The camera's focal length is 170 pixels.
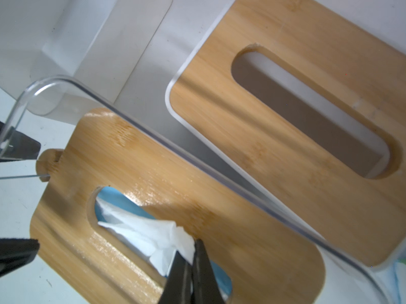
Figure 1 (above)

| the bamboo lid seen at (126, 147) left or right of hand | left |
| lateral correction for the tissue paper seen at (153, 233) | left |
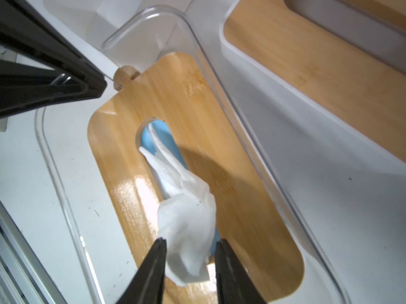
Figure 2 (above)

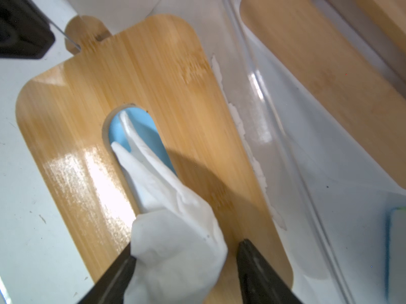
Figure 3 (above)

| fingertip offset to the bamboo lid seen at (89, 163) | 5 centimeters left, 4 centimeters up, 2 centimeters forward |
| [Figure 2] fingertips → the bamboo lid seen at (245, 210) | 4 centimeters |
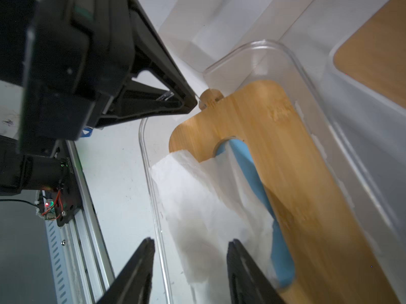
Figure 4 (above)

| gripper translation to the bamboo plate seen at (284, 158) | 7 centimeters right, 3 centimeters up, 4 centimeters forward |
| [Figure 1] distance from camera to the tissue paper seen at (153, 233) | 10 centimeters |
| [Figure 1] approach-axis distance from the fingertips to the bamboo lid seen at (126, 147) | 4 centimeters |
